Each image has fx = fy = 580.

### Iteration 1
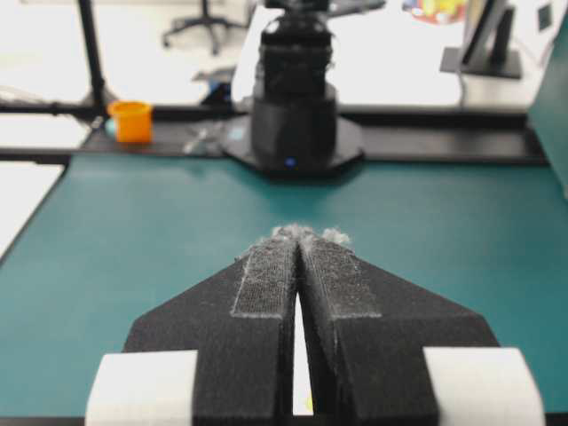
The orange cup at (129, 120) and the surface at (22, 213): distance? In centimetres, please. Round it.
It comes to 20 cm.
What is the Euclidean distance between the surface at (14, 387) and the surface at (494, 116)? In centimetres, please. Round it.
Just about 79 cm.
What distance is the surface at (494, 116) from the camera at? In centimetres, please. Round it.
Approximately 92 cm.

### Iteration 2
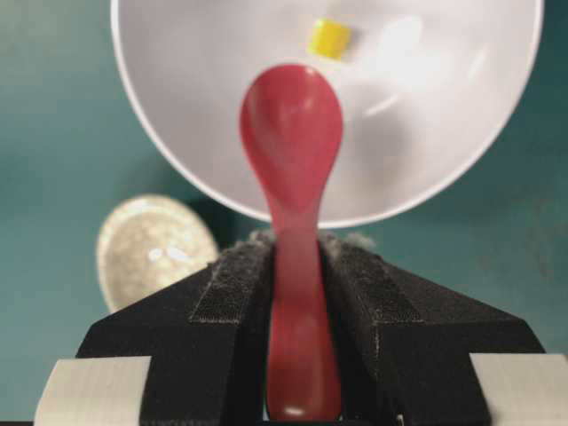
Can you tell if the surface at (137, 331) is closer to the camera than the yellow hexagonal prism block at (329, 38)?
Yes
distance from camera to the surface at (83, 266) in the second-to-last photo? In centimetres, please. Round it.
Estimated at 56 cm.
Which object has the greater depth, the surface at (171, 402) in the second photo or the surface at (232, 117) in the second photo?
Looks like the surface at (232, 117) in the second photo.
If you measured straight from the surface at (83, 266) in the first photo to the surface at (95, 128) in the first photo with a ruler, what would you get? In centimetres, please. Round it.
My estimate is 35 cm.
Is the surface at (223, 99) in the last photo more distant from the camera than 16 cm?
Yes
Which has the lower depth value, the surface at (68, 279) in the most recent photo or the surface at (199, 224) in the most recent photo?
The surface at (199, 224) in the most recent photo.
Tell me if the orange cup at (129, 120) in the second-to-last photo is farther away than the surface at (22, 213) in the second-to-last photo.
Yes
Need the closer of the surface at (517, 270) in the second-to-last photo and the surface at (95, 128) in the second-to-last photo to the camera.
Closer: the surface at (517, 270) in the second-to-last photo
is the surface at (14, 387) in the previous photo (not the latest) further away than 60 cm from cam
No
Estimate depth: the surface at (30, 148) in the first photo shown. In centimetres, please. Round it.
That's 77 cm.
